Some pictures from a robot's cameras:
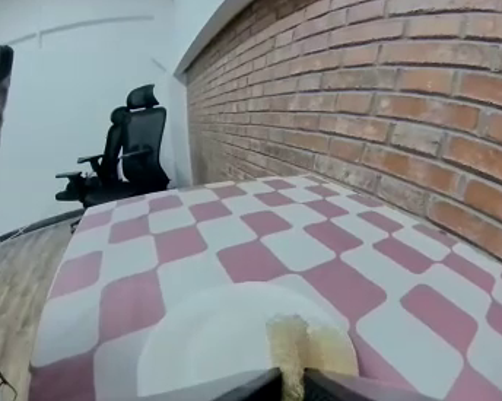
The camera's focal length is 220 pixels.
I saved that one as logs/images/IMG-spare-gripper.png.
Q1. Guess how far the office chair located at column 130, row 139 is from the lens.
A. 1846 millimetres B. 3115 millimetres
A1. A. 1846 millimetres

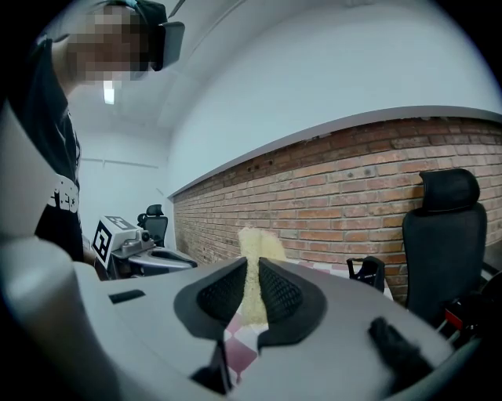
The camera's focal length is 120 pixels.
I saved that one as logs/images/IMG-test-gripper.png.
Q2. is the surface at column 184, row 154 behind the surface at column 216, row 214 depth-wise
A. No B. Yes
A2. B. Yes

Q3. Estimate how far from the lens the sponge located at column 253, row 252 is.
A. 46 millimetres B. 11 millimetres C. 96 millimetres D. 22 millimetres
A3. C. 96 millimetres

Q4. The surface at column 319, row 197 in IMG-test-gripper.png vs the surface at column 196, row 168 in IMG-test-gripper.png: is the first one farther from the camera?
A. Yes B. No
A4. B. No

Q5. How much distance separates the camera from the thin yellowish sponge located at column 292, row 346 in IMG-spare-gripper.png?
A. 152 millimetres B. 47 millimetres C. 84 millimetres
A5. C. 84 millimetres

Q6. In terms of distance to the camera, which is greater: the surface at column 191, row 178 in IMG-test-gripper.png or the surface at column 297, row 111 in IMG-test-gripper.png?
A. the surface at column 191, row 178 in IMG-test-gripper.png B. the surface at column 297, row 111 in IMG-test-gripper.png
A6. A. the surface at column 191, row 178 in IMG-test-gripper.png

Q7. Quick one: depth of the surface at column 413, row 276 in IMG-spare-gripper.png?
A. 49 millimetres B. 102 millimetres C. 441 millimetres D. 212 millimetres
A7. D. 212 millimetres

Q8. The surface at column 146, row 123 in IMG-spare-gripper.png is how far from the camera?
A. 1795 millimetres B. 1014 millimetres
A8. A. 1795 millimetres

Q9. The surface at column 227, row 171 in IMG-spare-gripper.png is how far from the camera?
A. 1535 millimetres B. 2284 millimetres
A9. A. 1535 millimetres

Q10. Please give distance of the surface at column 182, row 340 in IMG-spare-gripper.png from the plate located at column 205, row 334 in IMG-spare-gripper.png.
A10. 18 millimetres.

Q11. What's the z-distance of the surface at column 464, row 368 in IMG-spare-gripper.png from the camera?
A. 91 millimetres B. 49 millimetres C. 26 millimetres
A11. A. 91 millimetres

